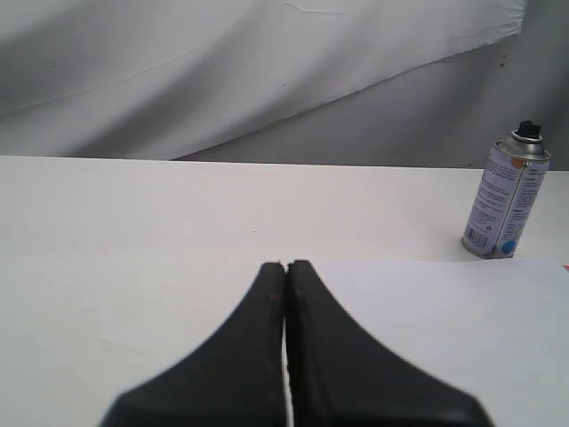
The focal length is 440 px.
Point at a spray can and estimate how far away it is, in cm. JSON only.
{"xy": [508, 195], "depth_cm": 49.1}
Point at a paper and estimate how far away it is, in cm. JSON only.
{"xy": [444, 320], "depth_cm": 42.5}
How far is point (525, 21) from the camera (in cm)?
104.2
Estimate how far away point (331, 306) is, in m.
0.092
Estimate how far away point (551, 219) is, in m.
0.664
